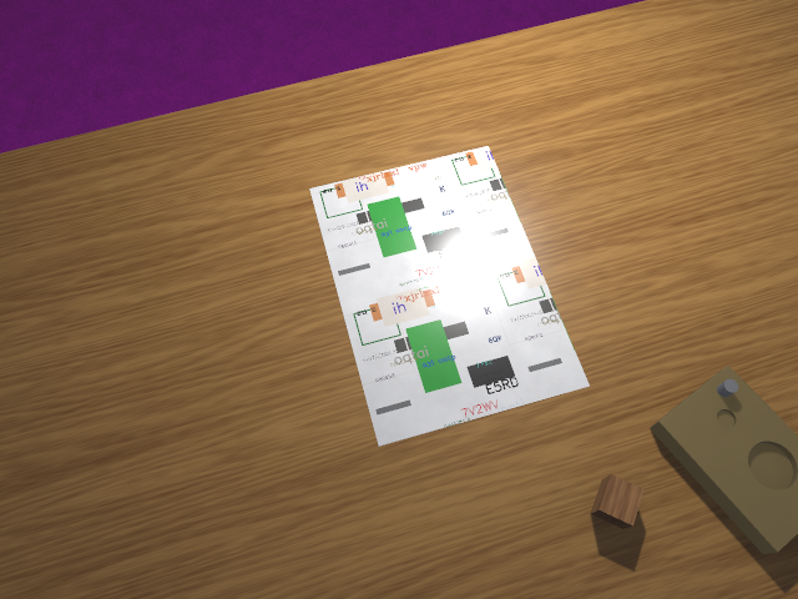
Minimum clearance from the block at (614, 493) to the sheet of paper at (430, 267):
0.084 m
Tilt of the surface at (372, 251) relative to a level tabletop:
0 deg
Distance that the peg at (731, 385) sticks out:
0.015 m
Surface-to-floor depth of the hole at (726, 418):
0.004 m
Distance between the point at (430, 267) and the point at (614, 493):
0.278 m
